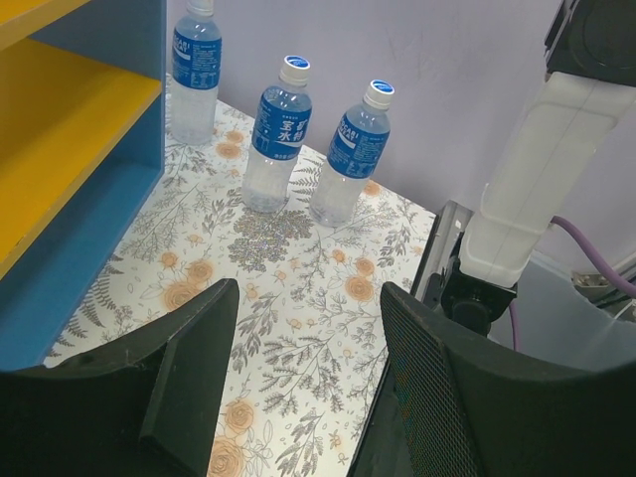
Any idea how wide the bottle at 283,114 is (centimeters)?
6.1 cm
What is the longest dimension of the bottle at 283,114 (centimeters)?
20.6 cm
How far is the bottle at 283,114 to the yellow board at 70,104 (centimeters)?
21.3 cm
